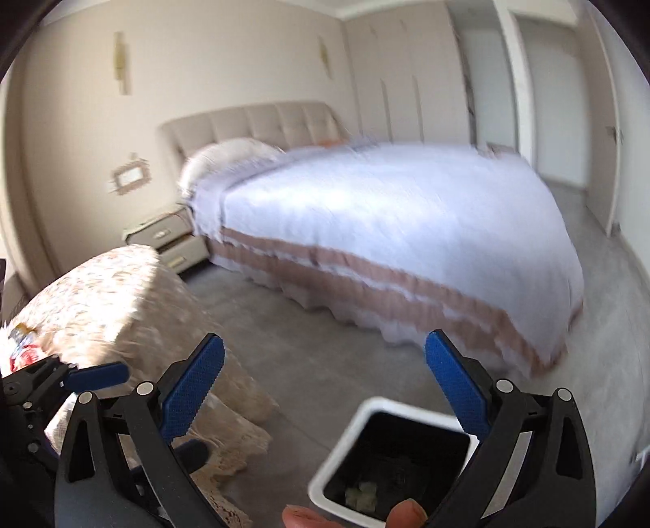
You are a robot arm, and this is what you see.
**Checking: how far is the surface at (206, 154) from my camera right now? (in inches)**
56.5in

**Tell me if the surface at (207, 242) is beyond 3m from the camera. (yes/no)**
no

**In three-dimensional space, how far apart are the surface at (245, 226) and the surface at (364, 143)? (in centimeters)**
152.8cm

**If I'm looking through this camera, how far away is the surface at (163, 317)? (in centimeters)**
30.4cm

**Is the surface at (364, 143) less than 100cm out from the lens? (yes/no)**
no

